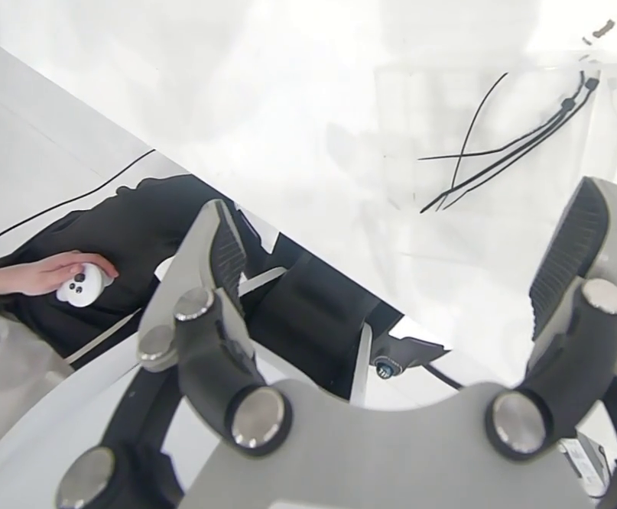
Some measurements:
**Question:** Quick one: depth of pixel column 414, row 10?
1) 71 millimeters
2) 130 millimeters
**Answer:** 2)

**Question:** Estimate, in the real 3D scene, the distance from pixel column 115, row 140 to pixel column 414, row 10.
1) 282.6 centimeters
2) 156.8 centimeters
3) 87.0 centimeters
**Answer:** 2)

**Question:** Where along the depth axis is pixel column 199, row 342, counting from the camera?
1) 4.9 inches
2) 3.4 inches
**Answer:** 2)

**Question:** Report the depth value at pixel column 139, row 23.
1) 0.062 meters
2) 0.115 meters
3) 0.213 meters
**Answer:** 3)

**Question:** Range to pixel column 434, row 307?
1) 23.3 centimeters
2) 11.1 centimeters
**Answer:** 1)

